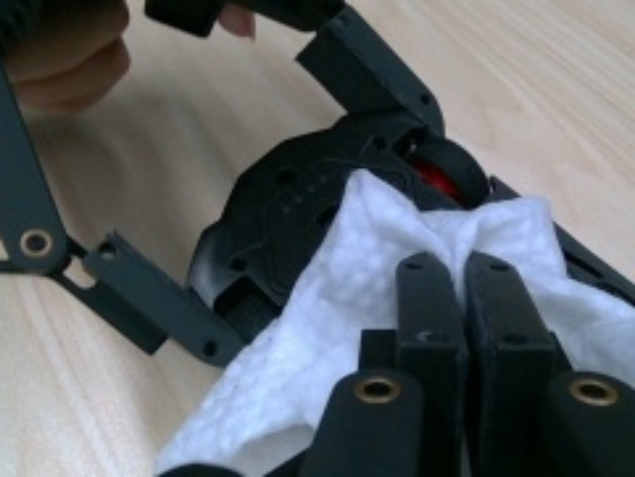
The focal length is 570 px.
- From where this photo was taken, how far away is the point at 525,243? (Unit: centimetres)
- 8.7 centimetres
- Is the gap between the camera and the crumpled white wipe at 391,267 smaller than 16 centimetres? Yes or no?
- yes
